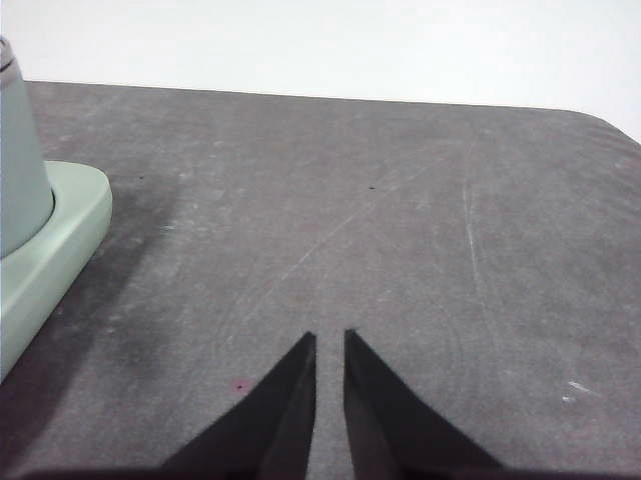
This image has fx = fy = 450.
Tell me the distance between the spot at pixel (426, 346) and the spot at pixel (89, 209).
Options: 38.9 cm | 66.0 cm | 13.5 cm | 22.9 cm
22.9 cm
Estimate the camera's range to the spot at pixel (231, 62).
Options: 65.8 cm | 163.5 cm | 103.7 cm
65.8 cm
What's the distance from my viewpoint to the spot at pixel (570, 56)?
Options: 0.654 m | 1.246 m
0.654 m
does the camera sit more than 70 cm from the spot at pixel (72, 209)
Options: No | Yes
No
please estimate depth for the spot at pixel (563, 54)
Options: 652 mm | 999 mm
652 mm
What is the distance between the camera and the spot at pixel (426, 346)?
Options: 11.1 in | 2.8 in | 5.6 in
11.1 in
